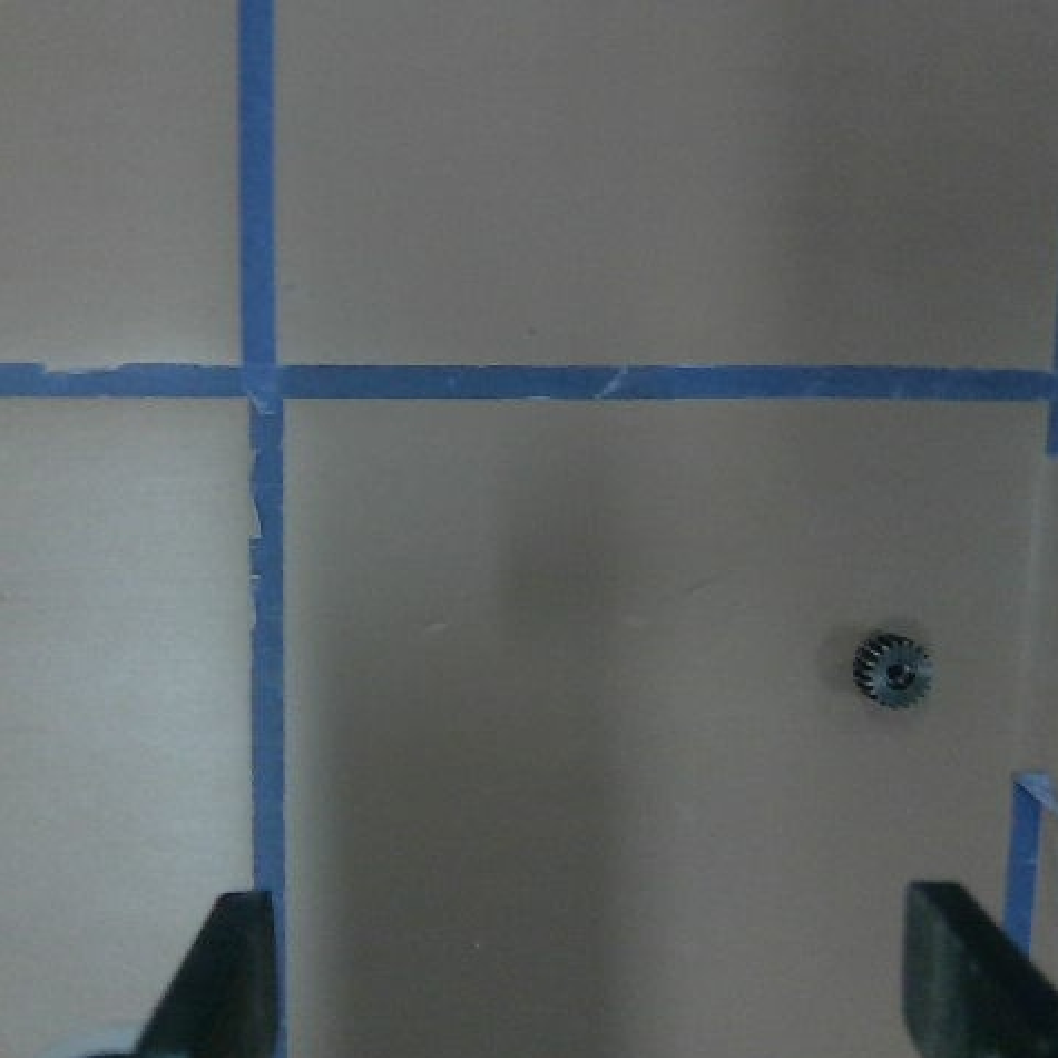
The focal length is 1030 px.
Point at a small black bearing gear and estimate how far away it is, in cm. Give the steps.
Position in the image: (889, 662)
Endpoints: (859, 653), (928, 688)
Size in pixels = sqrt((928 - 859)**2 + (688 - 653)**2) = 77 px
Actual size ~ 2.4 cm
Distance from the camera = focal length * actual size / size in pixels = 1030 * 2.4 / 77 = 32.1 cm
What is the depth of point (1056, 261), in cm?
31.2
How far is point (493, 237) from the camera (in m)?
0.30
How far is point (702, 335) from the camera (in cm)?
31.1
